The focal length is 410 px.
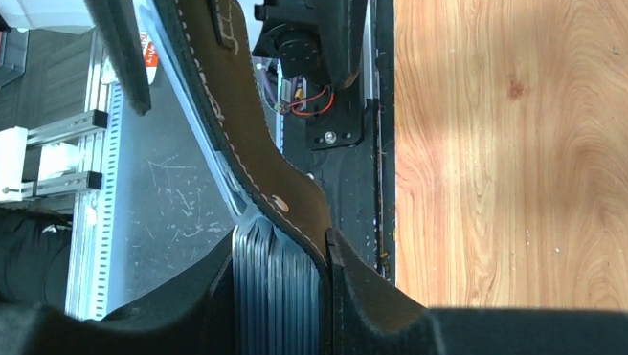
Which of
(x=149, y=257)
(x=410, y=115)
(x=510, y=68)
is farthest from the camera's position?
(x=149, y=257)

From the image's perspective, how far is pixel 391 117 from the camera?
17.21 inches

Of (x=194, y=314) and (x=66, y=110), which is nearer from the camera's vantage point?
(x=194, y=314)

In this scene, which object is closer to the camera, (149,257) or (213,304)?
(213,304)

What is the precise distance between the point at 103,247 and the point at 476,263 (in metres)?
0.582

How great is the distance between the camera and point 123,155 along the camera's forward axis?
0.680 m

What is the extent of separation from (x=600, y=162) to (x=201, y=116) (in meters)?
0.344

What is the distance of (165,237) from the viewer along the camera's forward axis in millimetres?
592

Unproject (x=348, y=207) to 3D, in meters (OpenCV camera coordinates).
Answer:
(0.037, 0.032, 0.443)

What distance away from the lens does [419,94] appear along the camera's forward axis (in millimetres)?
422

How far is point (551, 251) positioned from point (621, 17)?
0.653 ft

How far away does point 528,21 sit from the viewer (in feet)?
1.239

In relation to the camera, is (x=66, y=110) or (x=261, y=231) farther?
(x=66, y=110)

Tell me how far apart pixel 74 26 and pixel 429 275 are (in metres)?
0.388

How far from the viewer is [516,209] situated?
358 mm

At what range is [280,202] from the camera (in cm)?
10.9

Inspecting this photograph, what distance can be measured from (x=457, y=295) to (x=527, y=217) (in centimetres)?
9.2

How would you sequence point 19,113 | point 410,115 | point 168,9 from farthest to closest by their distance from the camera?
point 19,113 → point 410,115 → point 168,9

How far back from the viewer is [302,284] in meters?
0.102

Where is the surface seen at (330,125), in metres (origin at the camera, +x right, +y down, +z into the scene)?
(0.019, -0.058, 0.464)

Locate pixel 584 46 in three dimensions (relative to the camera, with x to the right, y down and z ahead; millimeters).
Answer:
(228, -111, 351)

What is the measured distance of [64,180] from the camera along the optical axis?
0.732 metres

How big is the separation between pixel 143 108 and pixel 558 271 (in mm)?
340
